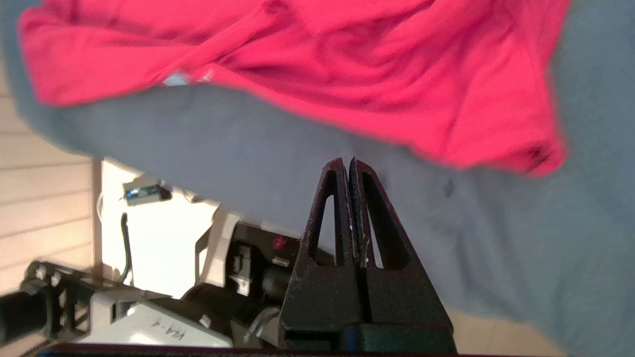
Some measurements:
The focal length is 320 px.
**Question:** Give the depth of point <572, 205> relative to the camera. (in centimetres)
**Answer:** 21.0 centimetres

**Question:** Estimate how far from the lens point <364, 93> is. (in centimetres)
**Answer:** 24.5 centimetres

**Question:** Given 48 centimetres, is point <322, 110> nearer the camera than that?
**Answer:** yes

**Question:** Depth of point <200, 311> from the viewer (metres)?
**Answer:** 0.515 metres

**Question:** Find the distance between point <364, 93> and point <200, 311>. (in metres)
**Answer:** 0.451 metres

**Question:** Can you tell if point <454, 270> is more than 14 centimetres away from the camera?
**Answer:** yes

